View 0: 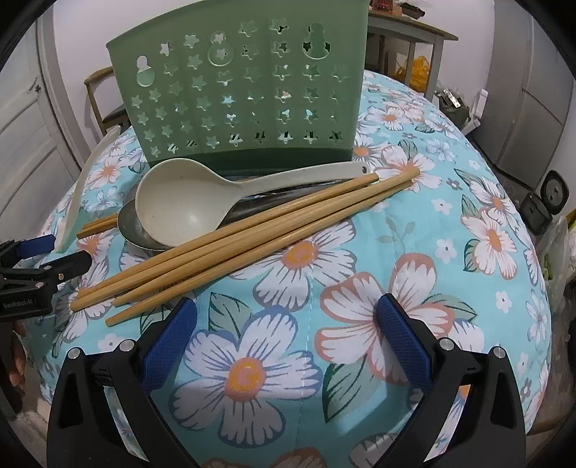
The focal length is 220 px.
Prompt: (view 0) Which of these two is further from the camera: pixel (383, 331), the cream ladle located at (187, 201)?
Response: The cream ladle located at (187, 201).

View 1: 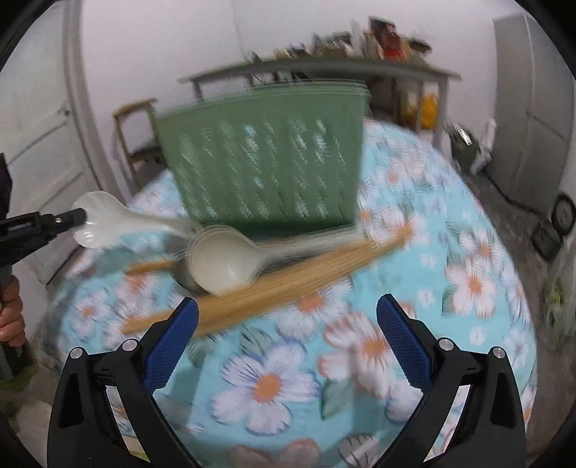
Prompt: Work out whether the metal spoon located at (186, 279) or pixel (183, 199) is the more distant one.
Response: Pixel (183, 199).

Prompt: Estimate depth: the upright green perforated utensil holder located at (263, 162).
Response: 188 millimetres.

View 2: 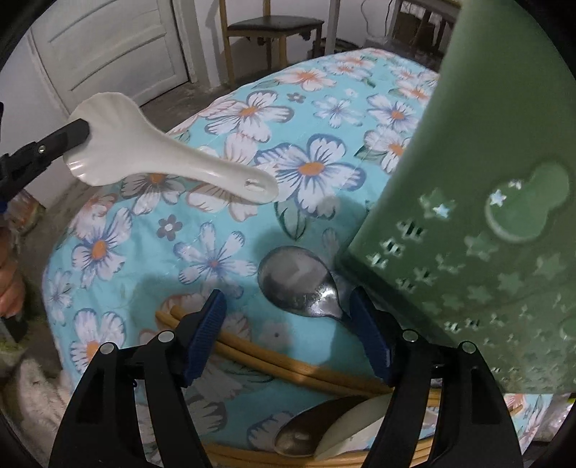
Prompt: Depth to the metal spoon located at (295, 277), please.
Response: 129 millimetres.

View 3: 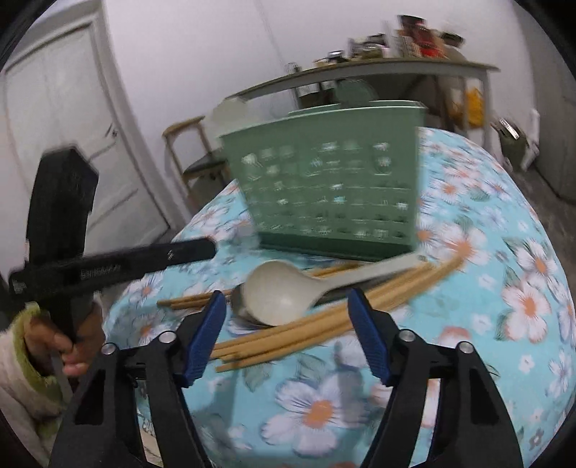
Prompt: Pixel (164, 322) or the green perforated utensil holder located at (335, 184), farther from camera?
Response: Pixel (164, 322).

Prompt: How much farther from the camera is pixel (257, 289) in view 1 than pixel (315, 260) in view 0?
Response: 51 millimetres.

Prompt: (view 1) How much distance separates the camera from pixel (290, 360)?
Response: 131 millimetres.

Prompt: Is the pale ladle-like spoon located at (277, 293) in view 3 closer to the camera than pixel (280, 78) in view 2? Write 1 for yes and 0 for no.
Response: 1

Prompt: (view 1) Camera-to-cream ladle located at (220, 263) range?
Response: 181 millimetres.

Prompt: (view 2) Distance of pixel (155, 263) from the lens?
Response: 130 millimetres.

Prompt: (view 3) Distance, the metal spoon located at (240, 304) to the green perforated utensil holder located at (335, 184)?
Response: 128 millimetres.

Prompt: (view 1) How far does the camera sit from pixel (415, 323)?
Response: 77 millimetres.

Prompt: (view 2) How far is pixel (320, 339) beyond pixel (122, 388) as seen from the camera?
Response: 62 millimetres.

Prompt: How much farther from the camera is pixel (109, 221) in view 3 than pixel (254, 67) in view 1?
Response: 473 millimetres.

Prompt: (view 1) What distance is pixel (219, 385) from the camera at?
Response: 118 millimetres.

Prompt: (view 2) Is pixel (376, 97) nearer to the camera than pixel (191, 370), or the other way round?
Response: Pixel (191, 370).

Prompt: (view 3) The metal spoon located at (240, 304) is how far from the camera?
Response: 178 millimetres.

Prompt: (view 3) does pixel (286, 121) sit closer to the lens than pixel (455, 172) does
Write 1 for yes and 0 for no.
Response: 1

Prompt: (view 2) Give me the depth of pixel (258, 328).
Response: 117 millimetres.

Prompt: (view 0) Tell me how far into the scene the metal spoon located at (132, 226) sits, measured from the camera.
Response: 115 millimetres.

